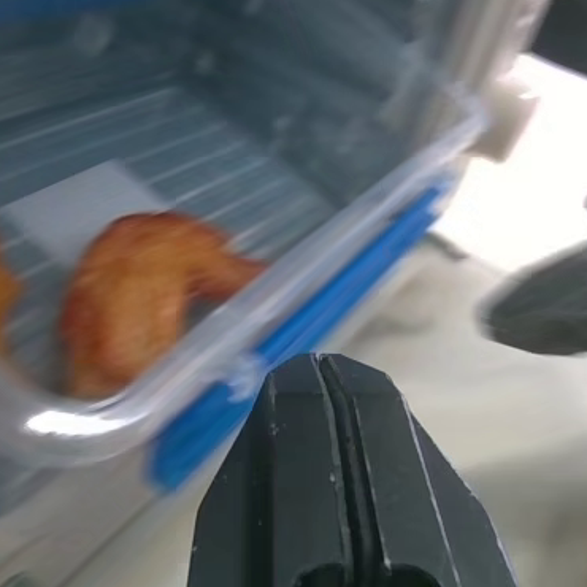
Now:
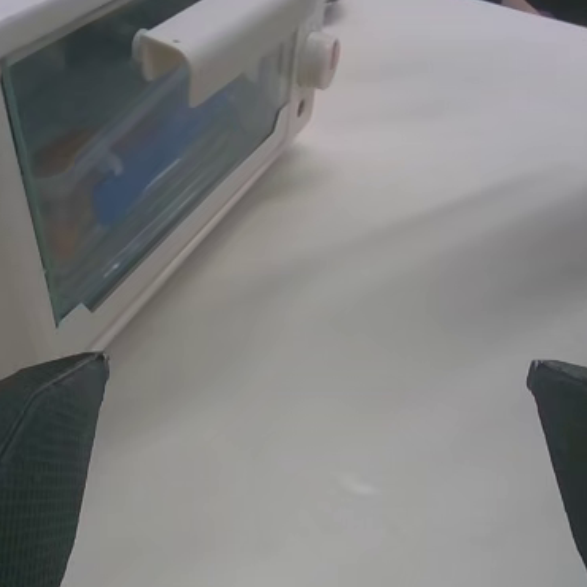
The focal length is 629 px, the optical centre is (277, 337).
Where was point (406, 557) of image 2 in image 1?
out of view
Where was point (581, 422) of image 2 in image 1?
on the gripper
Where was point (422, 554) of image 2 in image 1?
out of view
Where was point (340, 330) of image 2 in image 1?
out of view
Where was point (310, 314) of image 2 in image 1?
hidden
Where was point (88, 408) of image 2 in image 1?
on the gripper
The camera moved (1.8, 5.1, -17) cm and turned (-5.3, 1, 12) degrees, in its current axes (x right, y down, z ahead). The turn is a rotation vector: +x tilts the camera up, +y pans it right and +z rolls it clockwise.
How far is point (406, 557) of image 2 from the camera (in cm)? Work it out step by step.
Match in image 1: out of view, so can't triangulate
Depth by eye ~ 27.1 cm
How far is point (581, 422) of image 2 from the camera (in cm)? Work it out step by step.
Match in image 1: it moves with the camera, so can't triangulate
Depth by eye ~ 8.6 cm
